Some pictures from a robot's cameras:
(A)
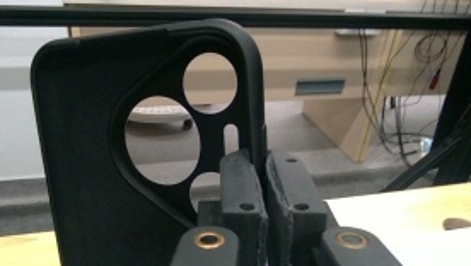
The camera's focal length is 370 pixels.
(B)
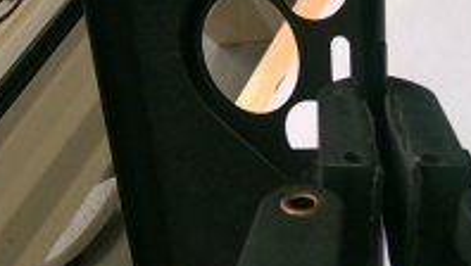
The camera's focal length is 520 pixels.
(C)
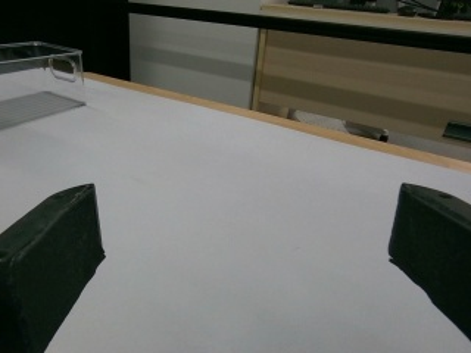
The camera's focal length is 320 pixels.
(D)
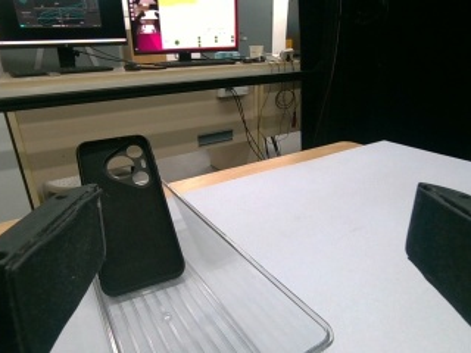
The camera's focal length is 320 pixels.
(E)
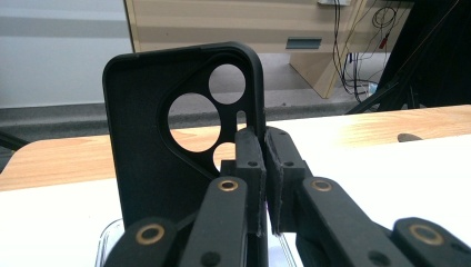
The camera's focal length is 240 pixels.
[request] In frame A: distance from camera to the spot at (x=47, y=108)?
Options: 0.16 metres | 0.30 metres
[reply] 0.16 metres
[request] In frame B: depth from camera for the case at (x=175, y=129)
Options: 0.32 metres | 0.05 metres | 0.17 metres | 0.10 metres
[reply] 0.17 metres
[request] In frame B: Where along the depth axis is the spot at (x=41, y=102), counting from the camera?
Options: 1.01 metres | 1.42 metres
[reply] 1.42 metres
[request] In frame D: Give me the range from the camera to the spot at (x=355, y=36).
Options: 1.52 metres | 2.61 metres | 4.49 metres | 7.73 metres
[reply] 1.52 metres
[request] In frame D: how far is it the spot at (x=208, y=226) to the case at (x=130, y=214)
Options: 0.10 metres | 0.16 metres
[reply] 0.10 metres
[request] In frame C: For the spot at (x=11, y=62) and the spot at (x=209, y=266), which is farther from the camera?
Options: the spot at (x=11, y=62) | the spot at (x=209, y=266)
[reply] the spot at (x=11, y=62)
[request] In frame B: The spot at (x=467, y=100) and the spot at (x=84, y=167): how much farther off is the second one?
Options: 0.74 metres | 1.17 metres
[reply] 1.17 metres
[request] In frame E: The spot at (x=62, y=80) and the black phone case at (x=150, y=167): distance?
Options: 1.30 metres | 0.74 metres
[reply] 1.30 metres
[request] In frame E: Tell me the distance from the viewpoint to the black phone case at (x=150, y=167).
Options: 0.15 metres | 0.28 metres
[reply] 0.15 metres
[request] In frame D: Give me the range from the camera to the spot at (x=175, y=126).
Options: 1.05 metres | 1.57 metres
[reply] 1.57 metres
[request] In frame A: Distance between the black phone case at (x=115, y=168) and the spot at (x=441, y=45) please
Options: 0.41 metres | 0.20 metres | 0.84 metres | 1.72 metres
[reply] 1.72 metres
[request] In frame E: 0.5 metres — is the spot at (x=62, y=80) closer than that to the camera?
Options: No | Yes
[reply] No
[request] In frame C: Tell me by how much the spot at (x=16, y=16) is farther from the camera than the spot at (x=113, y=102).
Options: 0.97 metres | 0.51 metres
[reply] 0.51 metres
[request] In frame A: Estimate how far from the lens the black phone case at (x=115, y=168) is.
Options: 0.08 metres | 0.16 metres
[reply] 0.16 metres
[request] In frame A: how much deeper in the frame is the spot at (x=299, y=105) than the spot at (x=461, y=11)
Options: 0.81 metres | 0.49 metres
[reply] 0.81 metres
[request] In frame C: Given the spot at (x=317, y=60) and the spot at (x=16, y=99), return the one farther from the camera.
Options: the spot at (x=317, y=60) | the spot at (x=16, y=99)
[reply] the spot at (x=317, y=60)
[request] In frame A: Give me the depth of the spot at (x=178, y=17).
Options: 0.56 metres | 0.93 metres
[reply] 0.93 metres
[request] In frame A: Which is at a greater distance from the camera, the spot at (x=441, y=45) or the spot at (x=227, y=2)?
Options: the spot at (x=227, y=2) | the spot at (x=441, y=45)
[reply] the spot at (x=441, y=45)
